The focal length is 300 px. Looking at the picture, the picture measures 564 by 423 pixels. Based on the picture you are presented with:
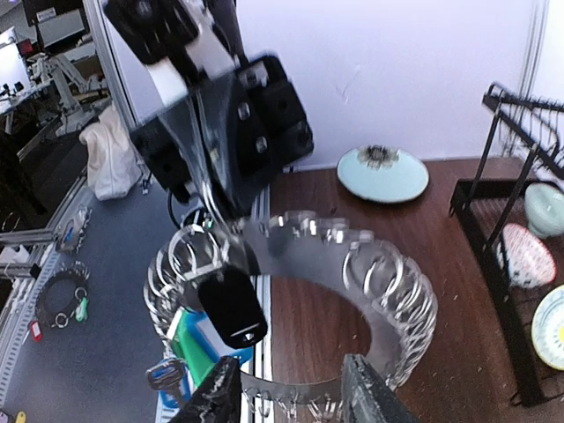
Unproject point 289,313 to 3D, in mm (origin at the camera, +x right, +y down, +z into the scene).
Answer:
(5, 153, 420)

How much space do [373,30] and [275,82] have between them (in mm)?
511

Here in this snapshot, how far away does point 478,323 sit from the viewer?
35.9 cm

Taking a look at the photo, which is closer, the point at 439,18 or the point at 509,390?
the point at 509,390

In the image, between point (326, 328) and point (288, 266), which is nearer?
point (288, 266)

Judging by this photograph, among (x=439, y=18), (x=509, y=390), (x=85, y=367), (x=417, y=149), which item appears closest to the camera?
(x=509, y=390)

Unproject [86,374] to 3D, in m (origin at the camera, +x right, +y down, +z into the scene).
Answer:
(-0.311, 0.259, 0.345)

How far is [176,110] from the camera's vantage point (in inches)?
5.49

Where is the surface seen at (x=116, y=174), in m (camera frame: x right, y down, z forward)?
(-0.394, -0.081, 0.619)

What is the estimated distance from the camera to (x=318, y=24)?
529mm

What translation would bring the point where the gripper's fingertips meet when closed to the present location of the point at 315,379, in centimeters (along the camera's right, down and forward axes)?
(3.7, 16.6, 25.1)

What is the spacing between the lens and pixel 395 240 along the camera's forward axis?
0.500m

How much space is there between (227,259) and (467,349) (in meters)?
0.402

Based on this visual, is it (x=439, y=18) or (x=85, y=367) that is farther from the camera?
(x=439, y=18)

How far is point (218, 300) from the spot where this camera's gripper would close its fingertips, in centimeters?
3.6

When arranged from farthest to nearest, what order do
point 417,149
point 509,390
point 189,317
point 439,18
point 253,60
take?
point 417,149 > point 439,18 > point 509,390 > point 253,60 > point 189,317

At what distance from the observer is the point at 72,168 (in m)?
2.393

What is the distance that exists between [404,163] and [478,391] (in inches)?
19.26

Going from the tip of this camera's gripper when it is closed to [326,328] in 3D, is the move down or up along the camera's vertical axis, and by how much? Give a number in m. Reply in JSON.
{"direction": "down", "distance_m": 0.114}

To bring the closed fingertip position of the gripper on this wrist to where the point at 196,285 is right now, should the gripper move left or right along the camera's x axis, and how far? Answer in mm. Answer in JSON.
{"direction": "left", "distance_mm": 35}

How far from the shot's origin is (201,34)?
14.8 centimetres

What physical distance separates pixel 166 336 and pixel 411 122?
71.3 cm

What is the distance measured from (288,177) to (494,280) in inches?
18.16

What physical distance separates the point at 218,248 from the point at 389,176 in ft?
1.888

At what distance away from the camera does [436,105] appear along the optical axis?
25.21 inches

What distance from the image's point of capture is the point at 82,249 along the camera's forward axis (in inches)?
21.43

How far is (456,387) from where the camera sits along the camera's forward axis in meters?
0.301
